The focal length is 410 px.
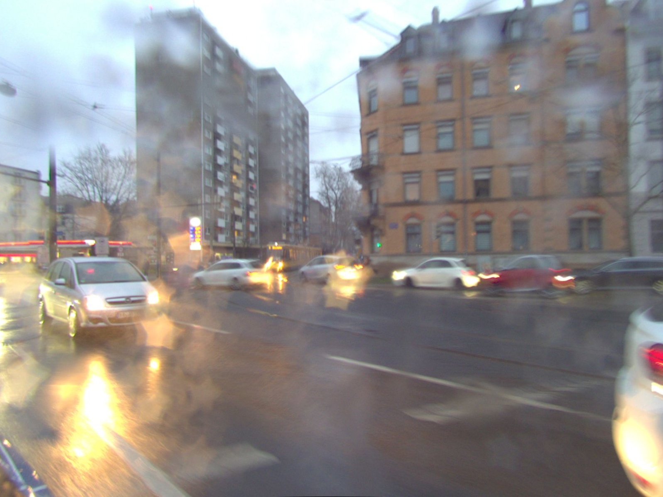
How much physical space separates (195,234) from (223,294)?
39706 millimetres

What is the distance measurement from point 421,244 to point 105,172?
39.0 m

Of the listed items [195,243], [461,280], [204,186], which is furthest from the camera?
[204,186]

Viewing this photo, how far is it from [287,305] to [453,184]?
2342cm

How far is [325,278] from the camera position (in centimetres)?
2319

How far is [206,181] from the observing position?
71910 mm

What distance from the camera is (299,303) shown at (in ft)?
46.0

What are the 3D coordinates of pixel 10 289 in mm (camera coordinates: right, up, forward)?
(-19757, -2436, 25466)

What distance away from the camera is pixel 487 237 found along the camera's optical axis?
2809cm

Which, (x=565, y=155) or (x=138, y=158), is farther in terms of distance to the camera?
(x=138, y=158)

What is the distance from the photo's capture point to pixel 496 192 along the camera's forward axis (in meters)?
27.7

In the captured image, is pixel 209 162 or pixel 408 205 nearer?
pixel 408 205

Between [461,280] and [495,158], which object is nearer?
[461,280]

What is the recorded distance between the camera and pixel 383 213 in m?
29.7

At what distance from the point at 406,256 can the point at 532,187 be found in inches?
366

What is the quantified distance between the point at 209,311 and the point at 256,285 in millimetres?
6784

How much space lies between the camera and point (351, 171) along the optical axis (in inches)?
1219

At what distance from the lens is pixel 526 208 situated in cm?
2716

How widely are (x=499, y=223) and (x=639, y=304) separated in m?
27.3

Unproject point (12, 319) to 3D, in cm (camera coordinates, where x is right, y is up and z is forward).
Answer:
(-1715, -370, 2229)

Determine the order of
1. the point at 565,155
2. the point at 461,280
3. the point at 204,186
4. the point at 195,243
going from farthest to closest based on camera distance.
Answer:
the point at 204,186 > the point at 195,243 > the point at 565,155 > the point at 461,280

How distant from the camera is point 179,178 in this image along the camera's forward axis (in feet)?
232

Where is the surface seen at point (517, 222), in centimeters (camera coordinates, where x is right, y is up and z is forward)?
(1229, 169, 2732)
